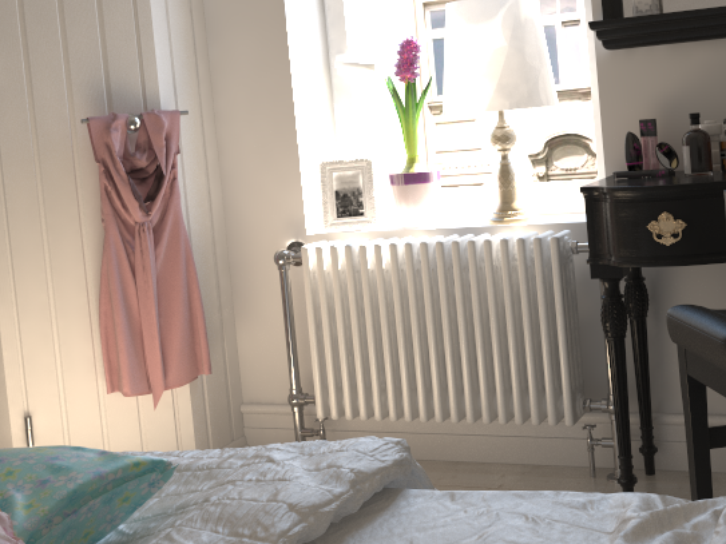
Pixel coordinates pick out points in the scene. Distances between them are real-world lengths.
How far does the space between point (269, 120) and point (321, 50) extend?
317 millimetres

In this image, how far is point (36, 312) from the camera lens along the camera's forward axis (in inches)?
134

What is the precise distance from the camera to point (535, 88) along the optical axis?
129 inches

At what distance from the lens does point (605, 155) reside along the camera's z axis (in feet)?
10.6

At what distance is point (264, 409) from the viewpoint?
3803 mm

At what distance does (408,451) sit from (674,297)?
5.04 ft

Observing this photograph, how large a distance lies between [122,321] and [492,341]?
1.05m

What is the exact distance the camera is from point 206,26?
3.69 m

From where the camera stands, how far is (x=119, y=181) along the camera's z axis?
337cm

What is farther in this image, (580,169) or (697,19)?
(580,169)

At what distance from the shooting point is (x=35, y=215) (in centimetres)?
339

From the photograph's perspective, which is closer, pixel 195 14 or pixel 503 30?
pixel 503 30

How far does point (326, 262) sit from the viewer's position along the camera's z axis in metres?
3.48

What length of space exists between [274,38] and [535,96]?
854mm

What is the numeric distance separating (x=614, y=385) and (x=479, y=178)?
0.93m

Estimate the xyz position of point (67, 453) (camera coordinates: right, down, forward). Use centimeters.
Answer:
(-40, 25, 165)

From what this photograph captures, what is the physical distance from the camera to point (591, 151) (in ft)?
11.4

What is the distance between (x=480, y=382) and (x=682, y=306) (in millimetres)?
934

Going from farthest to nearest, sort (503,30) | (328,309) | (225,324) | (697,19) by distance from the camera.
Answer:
1. (225,324)
2. (328,309)
3. (503,30)
4. (697,19)

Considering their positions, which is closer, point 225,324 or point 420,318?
point 420,318

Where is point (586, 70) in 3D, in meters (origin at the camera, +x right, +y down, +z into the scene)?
(0.66, -0.60, 3.45)

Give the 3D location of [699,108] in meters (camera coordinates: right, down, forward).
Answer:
(0.89, -0.43, 3.09)

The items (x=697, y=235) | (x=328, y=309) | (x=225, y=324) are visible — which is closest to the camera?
(x=697, y=235)
